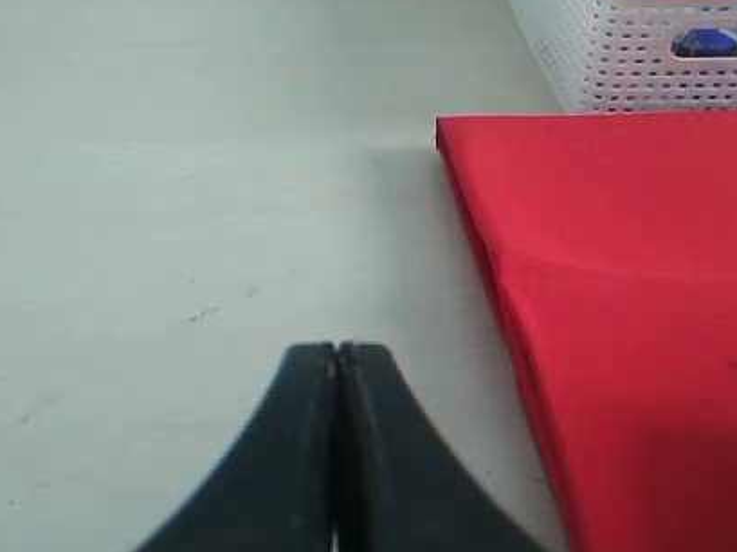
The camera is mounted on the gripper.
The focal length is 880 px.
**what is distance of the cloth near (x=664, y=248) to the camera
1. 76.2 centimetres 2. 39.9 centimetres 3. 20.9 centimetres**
2.

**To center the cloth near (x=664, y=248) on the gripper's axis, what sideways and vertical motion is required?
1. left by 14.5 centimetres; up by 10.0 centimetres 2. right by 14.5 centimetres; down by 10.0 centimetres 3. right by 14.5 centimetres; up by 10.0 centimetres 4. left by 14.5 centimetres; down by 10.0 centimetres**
2.

